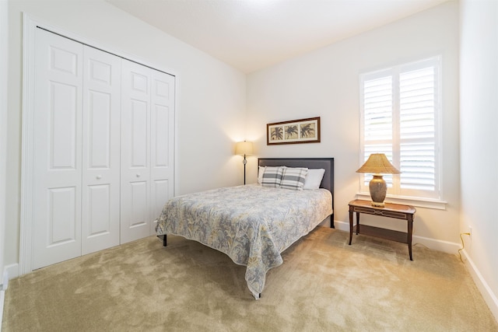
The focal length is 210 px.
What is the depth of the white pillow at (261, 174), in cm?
372.7
